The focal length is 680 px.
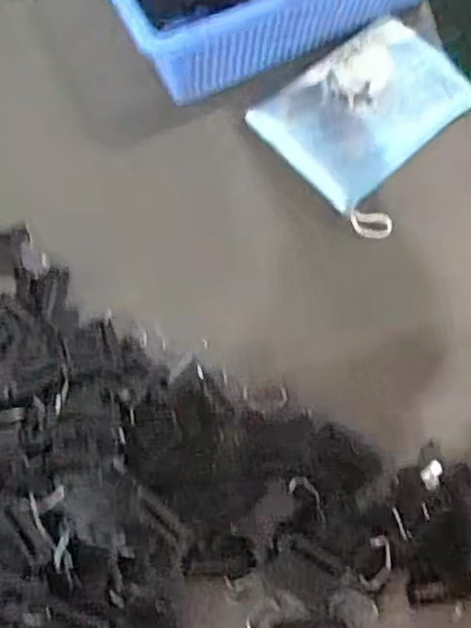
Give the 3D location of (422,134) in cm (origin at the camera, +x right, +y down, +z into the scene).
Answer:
(15.5, -14.7, 57.7)

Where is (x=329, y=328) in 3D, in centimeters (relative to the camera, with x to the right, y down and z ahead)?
(7.5, 1.2, 54.5)

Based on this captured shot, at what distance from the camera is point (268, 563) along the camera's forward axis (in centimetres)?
45.9

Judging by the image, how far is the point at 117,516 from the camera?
45.4 centimetres

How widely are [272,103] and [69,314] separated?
0.790 feet

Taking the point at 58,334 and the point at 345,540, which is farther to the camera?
the point at 58,334

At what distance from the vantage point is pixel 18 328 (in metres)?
0.518

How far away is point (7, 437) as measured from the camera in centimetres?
47.2

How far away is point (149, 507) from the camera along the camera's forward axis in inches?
18.04

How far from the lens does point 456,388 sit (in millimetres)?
516

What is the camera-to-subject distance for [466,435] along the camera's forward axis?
50.2 centimetres

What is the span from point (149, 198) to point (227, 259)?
7.9 cm

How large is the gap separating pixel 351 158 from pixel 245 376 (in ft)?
0.635

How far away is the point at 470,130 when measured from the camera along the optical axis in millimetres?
612

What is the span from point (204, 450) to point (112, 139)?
268mm

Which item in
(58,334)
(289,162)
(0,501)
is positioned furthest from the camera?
(289,162)

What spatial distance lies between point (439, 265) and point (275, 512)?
0.809 feet

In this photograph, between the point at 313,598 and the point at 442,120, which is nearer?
the point at 313,598

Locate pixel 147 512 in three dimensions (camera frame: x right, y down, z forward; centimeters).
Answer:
(-6.0, 13.6, 45.7)

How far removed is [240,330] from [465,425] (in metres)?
0.186

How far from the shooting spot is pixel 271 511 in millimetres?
468

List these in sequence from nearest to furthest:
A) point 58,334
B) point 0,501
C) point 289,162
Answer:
point 0,501
point 58,334
point 289,162

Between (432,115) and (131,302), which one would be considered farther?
(432,115)
